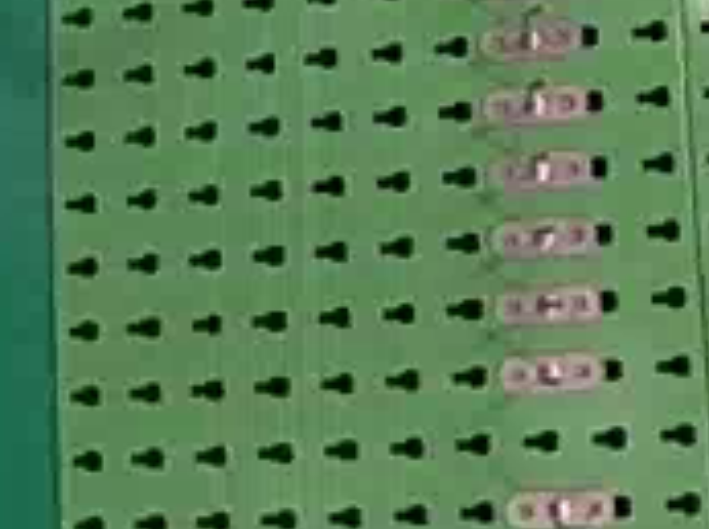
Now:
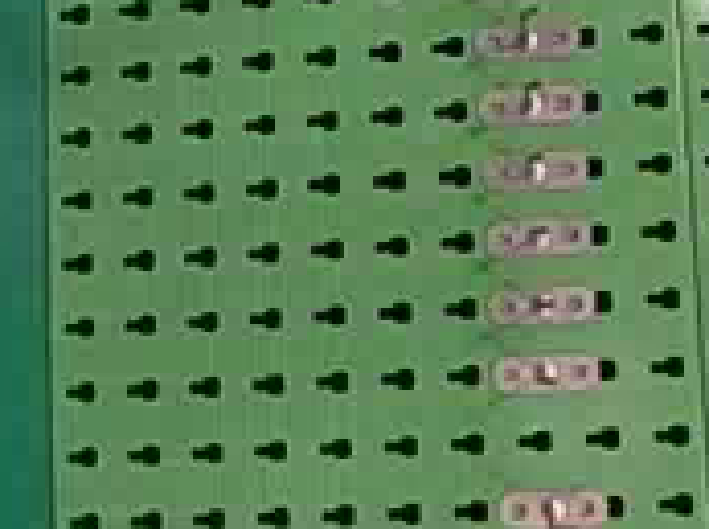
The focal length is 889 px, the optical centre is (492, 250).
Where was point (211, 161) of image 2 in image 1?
[214, 164]
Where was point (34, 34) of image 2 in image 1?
[36, 38]
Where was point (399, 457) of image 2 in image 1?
[405, 458]
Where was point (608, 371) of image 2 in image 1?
[613, 371]
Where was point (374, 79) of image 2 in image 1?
[377, 80]
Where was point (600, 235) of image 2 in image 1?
[604, 235]
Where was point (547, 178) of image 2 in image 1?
[550, 178]
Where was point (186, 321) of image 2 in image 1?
[190, 325]
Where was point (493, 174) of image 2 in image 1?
[498, 174]
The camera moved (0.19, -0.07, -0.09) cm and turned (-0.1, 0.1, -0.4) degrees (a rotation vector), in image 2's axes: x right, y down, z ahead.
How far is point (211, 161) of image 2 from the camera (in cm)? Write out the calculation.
In image 1: (214, 164)
Lens distortion: small
With the camera's turn undone = (214, 164) rotated by (0.1, -0.1, 0.4) degrees = (213, 160)
Parallax in x = 213 - 211 = 2 px, too small to triangulate
Depth by eye ≈ 69.1 cm
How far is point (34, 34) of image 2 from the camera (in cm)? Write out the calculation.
In image 1: (36, 38)
Lens distortion: small
With the camera's turn undone = (36, 38) rotated by (0.1, -0.1, 0.4) degrees = (35, 33)
Parallax in x = 35 - 34 = 1 px, too small to triangulate
Depth by eye ≈ 69.5 cm
